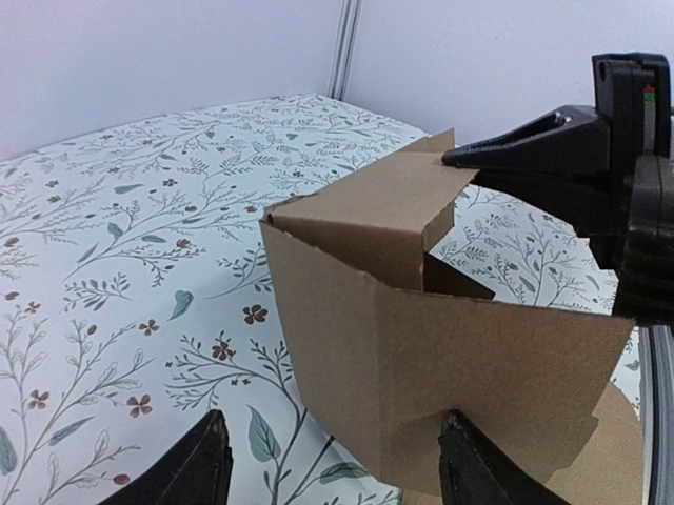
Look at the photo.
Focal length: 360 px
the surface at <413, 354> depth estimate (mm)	92
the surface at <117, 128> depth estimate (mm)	451
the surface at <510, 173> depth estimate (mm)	140
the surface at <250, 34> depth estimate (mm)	566
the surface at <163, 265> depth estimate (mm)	244
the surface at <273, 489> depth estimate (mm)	137
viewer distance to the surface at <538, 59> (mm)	517
